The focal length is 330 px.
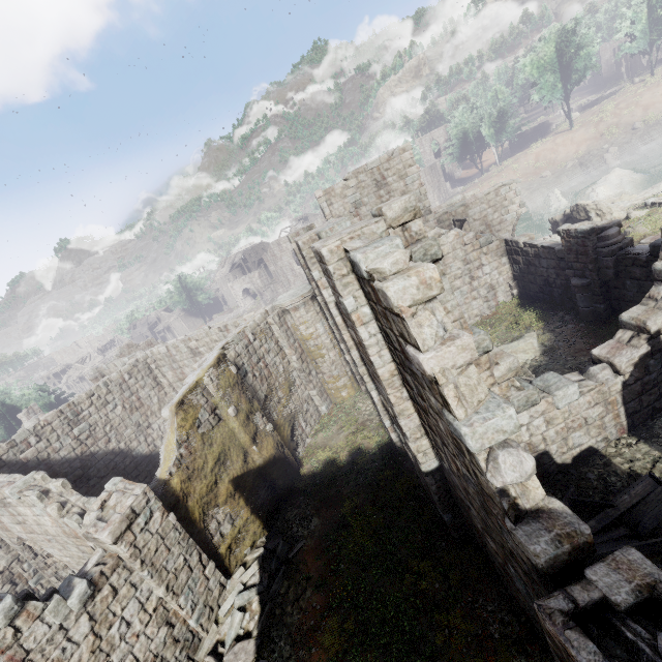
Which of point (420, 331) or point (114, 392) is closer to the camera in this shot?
point (420, 331)

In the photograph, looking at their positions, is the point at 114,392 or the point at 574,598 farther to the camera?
the point at 114,392

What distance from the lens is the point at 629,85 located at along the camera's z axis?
46.2m

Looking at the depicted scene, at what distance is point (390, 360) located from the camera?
22.2 feet

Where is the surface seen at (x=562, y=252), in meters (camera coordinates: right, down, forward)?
(9.49, -3.21, 13.59)

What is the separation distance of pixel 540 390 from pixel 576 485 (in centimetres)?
257

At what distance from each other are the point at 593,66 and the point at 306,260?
51.4m

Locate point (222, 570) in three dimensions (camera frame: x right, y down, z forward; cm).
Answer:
(-338, 748, 1034)

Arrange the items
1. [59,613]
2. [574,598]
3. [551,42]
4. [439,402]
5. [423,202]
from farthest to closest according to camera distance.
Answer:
1. [551,42]
2. [423,202]
3. [59,613]
4. [439,402]
5. [574,598]

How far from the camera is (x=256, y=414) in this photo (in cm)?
1296

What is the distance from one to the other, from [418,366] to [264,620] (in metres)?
9.40

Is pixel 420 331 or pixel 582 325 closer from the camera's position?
pixel 420 331

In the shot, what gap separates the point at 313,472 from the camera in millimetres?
13773

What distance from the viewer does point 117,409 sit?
18.0 metres

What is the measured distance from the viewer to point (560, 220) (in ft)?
73.4

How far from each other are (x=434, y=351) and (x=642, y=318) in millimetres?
7428

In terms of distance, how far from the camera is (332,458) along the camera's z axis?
13.7 m

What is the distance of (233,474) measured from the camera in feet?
37.8

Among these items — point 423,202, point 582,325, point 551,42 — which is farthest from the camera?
point 551,42

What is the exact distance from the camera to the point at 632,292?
1162cm

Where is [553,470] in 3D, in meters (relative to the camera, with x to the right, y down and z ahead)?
(5.85, 3.65, 8.68)

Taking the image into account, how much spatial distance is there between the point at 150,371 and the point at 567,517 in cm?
2122

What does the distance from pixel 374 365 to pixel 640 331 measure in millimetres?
7080
